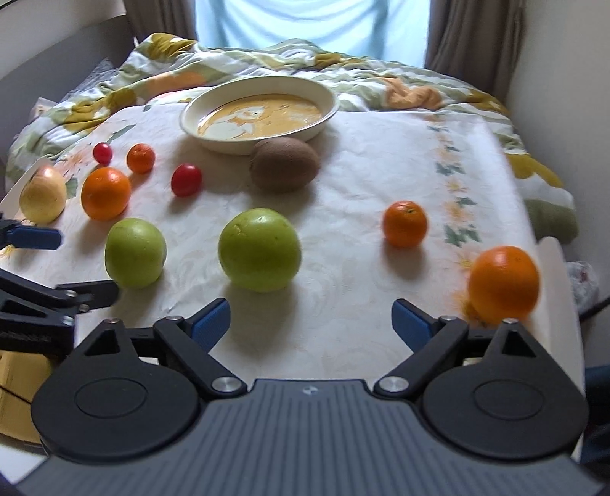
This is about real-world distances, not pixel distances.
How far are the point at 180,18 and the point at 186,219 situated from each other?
1.54 metres

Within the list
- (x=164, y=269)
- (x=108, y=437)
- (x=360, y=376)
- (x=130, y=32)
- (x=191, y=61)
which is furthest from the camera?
(x=130, y=32)

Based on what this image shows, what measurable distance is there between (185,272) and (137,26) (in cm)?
176.7

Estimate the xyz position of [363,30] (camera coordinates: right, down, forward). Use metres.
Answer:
(0.276, -1.048, 1.148)

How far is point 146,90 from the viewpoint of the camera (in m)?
0.80

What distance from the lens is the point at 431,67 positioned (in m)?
1.11

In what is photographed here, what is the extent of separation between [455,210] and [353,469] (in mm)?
248

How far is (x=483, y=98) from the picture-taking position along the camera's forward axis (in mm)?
831

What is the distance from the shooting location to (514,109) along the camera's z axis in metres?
0.89

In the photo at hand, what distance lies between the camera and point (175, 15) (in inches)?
41.22

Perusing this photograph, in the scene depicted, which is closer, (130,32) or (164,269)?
(164,269)

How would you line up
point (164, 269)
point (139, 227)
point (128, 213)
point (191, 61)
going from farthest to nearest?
point (191, 61), point (128, 213), point (164, 269), point (139, 227)

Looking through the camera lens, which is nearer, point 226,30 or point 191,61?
point 191,61

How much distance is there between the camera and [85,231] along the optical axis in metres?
0.22

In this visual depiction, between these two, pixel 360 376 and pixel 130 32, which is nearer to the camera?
pixel 360 376

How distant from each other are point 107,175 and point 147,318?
146 mm

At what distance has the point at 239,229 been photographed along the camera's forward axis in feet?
0.54

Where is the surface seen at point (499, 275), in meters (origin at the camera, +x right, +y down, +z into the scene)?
(0.120, 0.024, 0.149)

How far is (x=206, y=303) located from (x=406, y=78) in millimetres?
1063

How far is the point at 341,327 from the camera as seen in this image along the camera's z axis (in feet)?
0.57

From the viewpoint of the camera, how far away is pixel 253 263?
0.534 ft

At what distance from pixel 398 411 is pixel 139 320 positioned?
0.19 metres

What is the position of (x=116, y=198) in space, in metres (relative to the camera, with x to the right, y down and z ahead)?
(-0.180, -0.035, 0.220)
